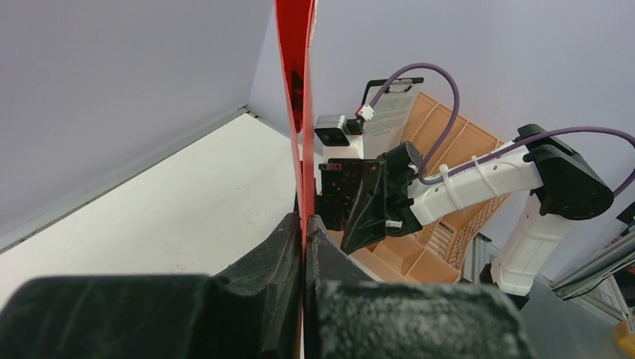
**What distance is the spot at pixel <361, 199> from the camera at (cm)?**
39.1 centimeters

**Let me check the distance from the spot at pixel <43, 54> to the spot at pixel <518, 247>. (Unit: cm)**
74.3 centimeters

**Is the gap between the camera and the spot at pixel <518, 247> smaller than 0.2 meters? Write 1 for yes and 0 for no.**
0

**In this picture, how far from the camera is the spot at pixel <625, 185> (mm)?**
656 millimeters

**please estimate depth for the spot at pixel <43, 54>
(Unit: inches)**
16.2 inches

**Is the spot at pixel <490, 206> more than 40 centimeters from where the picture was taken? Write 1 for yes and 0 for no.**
1

